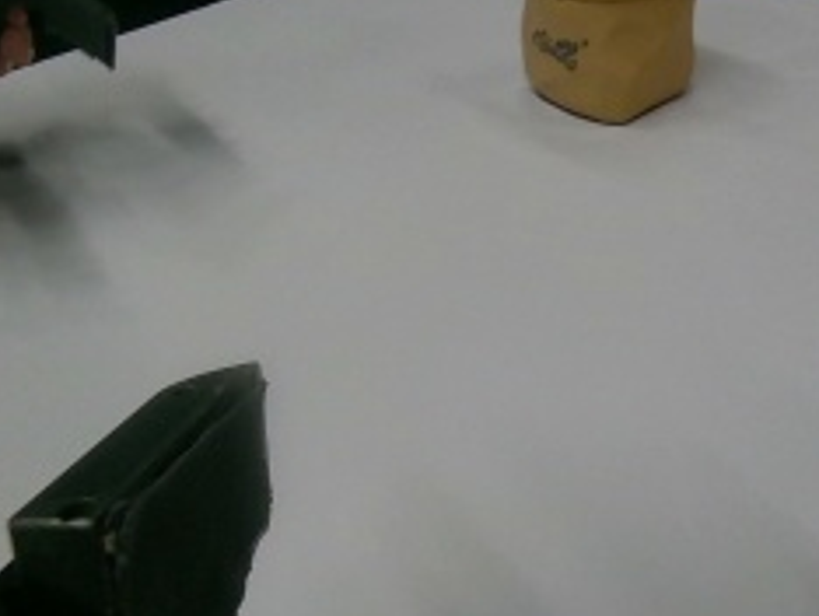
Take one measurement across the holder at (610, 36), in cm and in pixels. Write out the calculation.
True size: about 7.8 cm
Edges: (523, 40), (691, 40)
Size in pixels = 691 - 523 = 168 px
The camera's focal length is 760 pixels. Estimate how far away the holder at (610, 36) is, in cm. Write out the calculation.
Depth = focal length * true size / size in pixels = 760 * 7.8 / 168 = 35.3 cm
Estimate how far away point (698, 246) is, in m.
0.287
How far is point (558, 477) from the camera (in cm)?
22.0
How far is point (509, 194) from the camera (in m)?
0.329
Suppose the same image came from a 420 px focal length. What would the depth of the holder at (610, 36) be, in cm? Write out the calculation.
Depth = focal length * true size / size in pixels = 420 * 7.8 / 168 = 19.5 cm
